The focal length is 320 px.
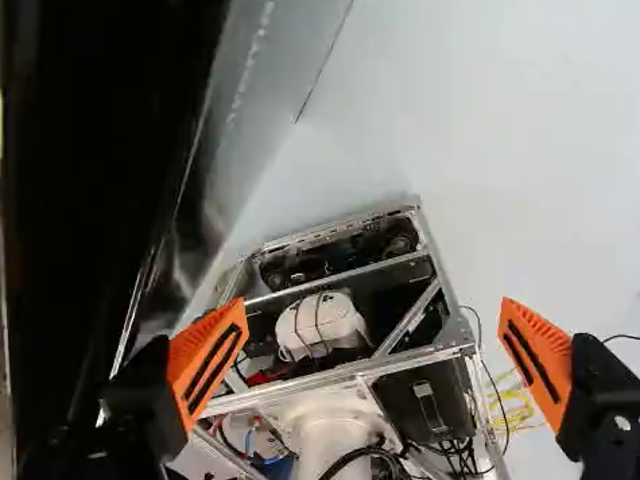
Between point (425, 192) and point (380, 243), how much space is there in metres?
0.204

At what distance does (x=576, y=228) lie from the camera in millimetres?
946

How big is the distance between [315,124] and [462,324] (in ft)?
1.981

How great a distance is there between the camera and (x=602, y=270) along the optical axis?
1.032 metres

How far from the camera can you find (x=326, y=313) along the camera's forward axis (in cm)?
63.6

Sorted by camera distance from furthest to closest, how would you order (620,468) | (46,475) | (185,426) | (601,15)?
1. (601,15)
2. (185,426)
3. (46,475)
4. (620,468)

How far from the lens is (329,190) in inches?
37.18

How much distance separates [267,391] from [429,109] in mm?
725

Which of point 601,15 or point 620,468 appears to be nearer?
point 620,468

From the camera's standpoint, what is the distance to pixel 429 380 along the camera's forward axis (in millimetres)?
564

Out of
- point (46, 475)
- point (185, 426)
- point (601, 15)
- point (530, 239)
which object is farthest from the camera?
point (530, 239)

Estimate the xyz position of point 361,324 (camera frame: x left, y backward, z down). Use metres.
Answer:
(-0.086, -0.655, 0.174)

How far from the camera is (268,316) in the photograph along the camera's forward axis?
0.759 meters

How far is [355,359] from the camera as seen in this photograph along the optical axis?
64.5 centimetres

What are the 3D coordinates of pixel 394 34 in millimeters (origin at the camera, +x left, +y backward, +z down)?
(-167, -710, -465)

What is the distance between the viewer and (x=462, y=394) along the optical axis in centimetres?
58.8

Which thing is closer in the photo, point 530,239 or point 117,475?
point 117,475

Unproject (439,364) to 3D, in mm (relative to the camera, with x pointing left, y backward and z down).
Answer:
(-212, -548, 222)

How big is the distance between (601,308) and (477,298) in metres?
0.531

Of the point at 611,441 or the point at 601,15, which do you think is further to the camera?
the point at 601,15

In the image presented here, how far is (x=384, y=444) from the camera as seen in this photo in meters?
0.613

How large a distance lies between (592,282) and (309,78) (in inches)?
47.30

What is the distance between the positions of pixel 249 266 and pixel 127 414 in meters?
0.919
